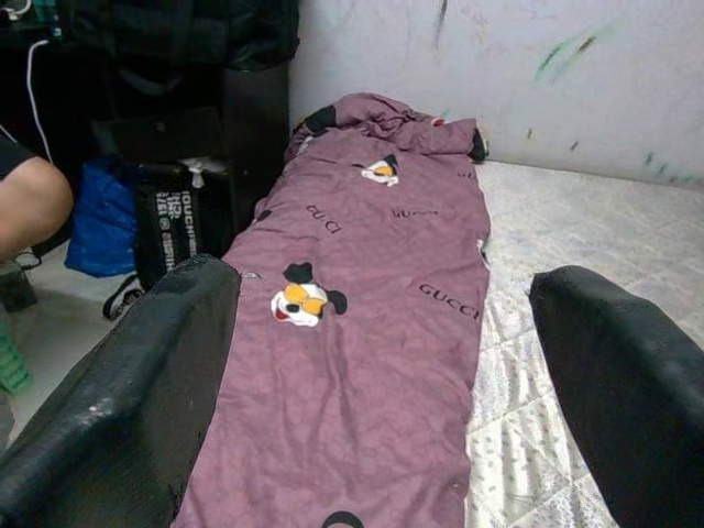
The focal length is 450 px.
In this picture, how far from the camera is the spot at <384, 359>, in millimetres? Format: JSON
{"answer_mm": 568}
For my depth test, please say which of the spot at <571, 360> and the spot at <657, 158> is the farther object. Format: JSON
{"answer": "spot at <657, 158>"}
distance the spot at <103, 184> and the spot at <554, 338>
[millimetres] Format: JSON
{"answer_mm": 1380}
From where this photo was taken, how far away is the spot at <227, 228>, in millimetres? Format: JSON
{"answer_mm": 1159}
